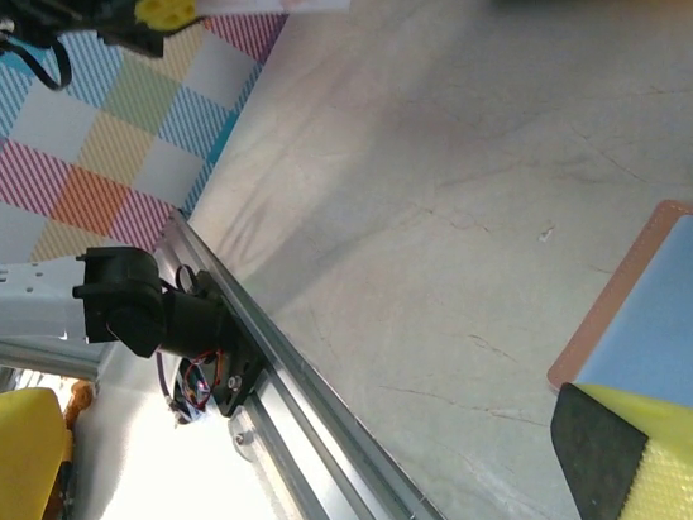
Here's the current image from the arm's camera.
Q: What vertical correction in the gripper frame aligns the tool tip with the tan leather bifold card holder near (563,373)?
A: 4.0 in down
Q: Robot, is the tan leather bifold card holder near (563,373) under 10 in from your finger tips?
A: Yep
